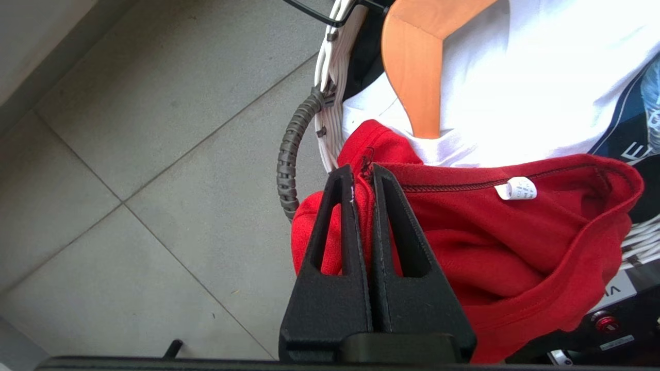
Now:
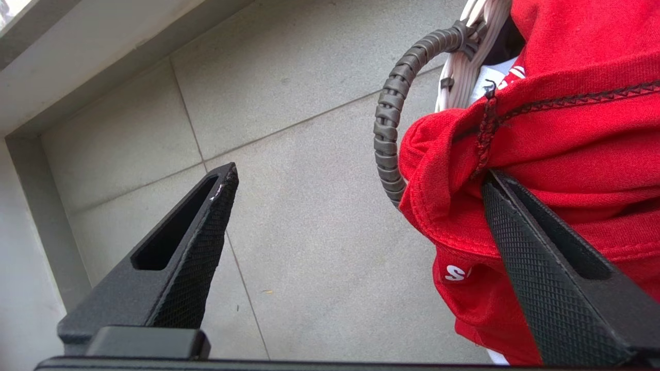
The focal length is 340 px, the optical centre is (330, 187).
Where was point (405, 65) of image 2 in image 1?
[289, 153]
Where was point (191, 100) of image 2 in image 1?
[81, 147]
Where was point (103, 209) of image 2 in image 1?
[30, 282]
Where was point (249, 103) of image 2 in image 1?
[146, 134]
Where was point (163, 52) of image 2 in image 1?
[25, 109]
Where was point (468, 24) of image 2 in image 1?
[321, 89]
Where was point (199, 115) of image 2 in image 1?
[97, 160]
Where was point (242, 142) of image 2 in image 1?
[156, 172]
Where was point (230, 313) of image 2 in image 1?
[208, 322]
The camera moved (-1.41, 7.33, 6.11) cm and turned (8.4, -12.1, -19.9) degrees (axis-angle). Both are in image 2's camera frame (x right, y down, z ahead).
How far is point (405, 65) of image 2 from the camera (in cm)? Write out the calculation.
Same point in image 1: (289, 153)
Lens distortion: small
Without the rotation = (289, 153) rotated by (-8.4, 12.1, 19.9) degrees = (365, 203)
Parallax in y = 203 - 65 = 138 px
Pixels from centre = 203 - 187 = 16 px
Depth = (focal length * move down - pixels from centre * move ahead) / parallax = (340 * 7.33 - 16 * 6.11) / 138 = (2492.2 - 97.76) / 138 = 2394.44 / 138 = 17.4 cm
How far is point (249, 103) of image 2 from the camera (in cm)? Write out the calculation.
Same point in image 1: (146, 134)
Lens distortion: small
Without the rotation = (146, 134) rotated by (-8.4, 12.1, 19.9) degrees = (249, 144)
Parallax in y = 144 - 103 = 41 px
Pixels from centre = 144 - 187 = -43 px
Depth = (focal length * move down - pixels from centre * move ahead) / parallax = (340 * 7.33 - (-43) * 6.11) / 41 = (2492.2 - (-262.73)) / 41 = 2754.93 / 41 = 67.2 cm
